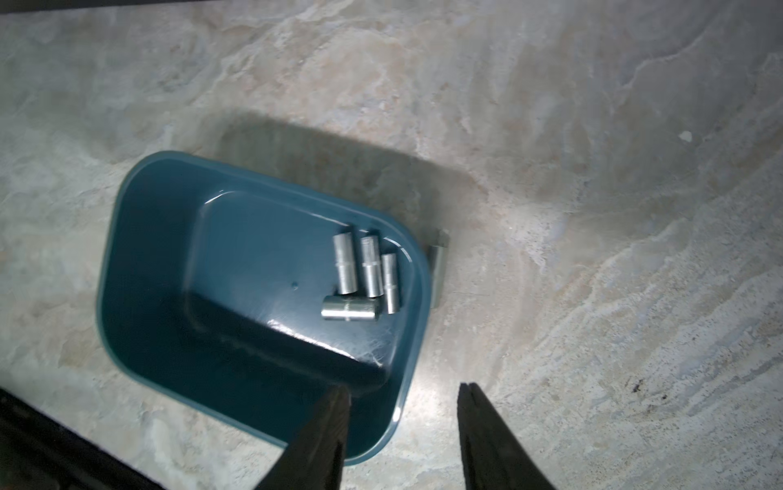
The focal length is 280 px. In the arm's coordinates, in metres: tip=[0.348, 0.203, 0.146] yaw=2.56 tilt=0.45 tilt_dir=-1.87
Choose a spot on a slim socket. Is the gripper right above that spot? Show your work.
Slim socket: pixel (390, 257)
Where the gripper would land: (419, 301)
Error right in the image ≈ -0.024 m
Error up in the image ≈ 0.035 m
Image right, in the arm's axes = (cos(yaw), sin(yaw)) = (cos(2.56), sin(2.56)) = (-0.836, 0.549)
Image up, in the arm's axes = (-sin(yaw), cos(yaw)) = (-0.549, -0.836)
Move = error right · image right + error up · image up = -0.024 · (-0.836, 0.549) + 0.035 · (-0.549, -0.836) = (0.001, -0.042) m
Target = tip + move = (0.348, 0.203) + (0.001, -0.042) = (0.349, 0.161) m
Length of the move = √(0.001² + (-0.042)²) = 0.042 m
Lined up (within 0.02 m)? 0.042 ≥ 0.02, so no
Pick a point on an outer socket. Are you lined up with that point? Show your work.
Outer socket: pixel (343, 240)
Where the gripper would land: (419, 301)
Error right in the image ≈ -0.062 m
Error up in the image ≈ 0.048 m
Image right, in the arm's axes = (cos(yaw), sin(yaw)) = (cos(2.56), sin(2.56)) = (-0.836, 0.549)
Image up, in the arm's axes = (-sin(yaw), cos(yaw)) = (-0.549, -0.836)
Move = error right · image right + error up · image up = -0.062 · (-0.836, 0.549) + 0.048 · (-0.549, -0.836) = (0.025, -0.074) m
Target = tip + move = (0.348, 0.203) + (0.025, -0.074) = (0.373, 0.129) m
Length of the move = √(0.025² + (-0.074)²) = 0.078 m
Lined up (within 0.02 m)? 0.078 ≥ 0.02, so no
